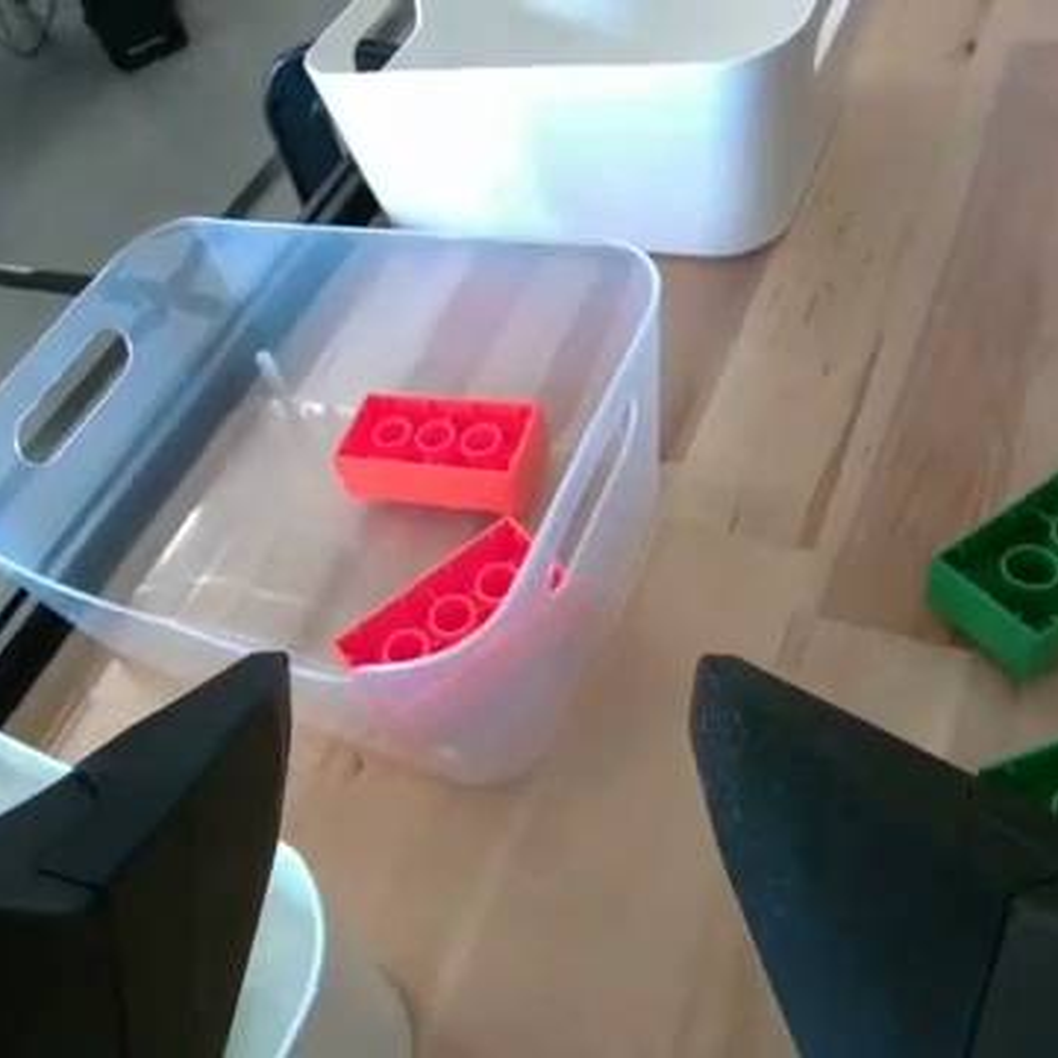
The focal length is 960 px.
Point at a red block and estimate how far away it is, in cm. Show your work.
Position in the image: (436, 451)
Edge pixels: (341, 439), (542, 460)
Size in pixels = √((542 − 341)² + (460 − 439)²) = 202 px
True size ≈ 7.0 cm
Distance from the camera = focal length × true size ÷ size in pixels = 960 × 7.0 ÷ 202 = 33.3 cm
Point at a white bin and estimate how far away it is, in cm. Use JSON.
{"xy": [601, 119], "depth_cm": 32.9}
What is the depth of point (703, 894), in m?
0.227
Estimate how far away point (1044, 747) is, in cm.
20.1
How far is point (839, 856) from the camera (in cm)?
7.7
